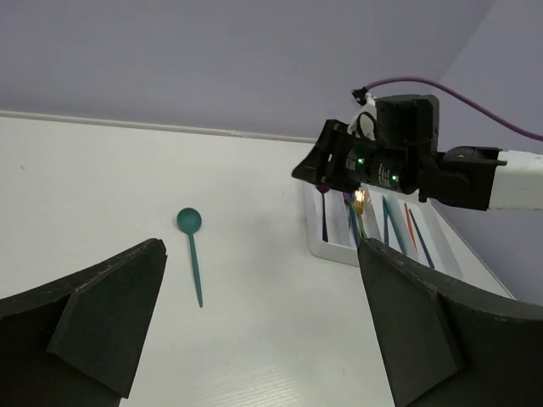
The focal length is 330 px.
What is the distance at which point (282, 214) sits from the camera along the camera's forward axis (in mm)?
663

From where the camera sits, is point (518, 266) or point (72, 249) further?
point (518, 266)

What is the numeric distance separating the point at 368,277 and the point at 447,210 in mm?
913

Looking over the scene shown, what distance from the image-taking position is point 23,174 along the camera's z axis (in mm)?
516

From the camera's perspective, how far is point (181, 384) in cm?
38.8

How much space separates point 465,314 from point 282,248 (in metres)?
0.536

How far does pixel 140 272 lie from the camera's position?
0.126 m

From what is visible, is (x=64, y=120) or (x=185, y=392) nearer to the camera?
(x=185, y=392)

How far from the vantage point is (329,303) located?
549 millimetres

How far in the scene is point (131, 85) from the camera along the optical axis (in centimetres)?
68.0

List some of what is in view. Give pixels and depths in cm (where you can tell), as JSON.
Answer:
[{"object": "purple cable", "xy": [449, 91]}, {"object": "white divided tray", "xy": [333, 252], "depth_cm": 60.4}]

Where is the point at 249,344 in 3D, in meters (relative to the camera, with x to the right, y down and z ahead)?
(-0.033, 0.186, 0.452)

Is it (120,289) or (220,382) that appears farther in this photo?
(220,382)

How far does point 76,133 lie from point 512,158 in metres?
0.693

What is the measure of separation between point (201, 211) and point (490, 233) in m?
0.716

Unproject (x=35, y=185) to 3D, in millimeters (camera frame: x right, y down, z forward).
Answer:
(-370, -36, 509)

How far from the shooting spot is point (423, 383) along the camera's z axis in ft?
0.281

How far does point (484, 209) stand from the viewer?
1.218ft
